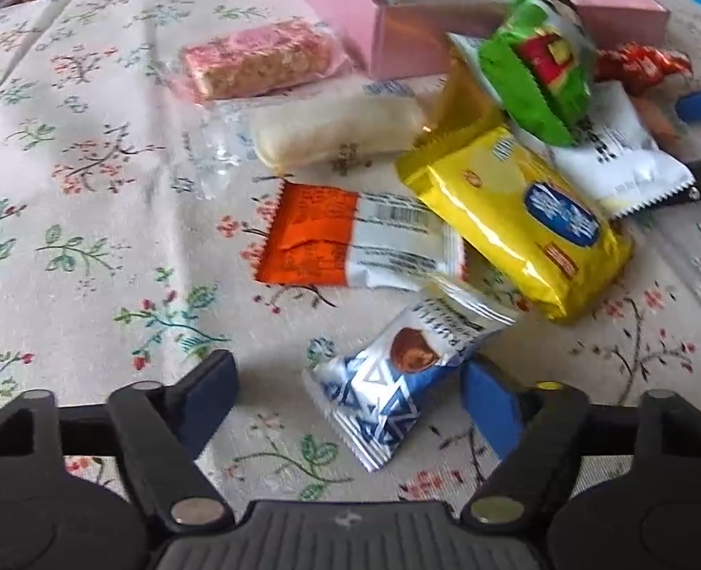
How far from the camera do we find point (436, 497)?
139 mm

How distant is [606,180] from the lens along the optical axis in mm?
203

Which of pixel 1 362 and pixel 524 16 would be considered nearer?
pixel 1 362

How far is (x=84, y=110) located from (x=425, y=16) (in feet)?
0.633

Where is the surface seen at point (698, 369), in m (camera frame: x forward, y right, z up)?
(0.162, 0.135, -0.036)

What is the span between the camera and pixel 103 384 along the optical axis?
0.512 feet

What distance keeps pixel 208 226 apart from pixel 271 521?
0.506 feet

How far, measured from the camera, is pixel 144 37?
28.8 centimetres

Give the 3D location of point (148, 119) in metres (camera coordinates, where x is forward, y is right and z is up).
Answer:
(0.237, -0.104, 0.083)

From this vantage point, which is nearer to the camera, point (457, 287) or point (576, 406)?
point (576, 406)

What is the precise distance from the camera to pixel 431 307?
0.479ft

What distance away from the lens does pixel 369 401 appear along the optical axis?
143 mm

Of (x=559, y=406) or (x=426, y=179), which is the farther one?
(x=426, y=179)

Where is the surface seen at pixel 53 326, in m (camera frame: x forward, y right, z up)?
(0.167, -0.111, -0.017)

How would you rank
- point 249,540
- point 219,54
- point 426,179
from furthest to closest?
point 219,54
point 426,179
point 249,540

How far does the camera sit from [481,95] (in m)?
0.229

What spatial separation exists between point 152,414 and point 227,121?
0.526 feet

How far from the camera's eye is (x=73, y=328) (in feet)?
0.549

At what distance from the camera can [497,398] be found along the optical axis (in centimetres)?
11.7

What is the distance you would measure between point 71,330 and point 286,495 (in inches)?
3.87

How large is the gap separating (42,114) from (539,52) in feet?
0.854

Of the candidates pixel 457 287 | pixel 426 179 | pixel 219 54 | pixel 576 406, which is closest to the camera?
pixel 576 406

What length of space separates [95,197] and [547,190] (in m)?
0.190
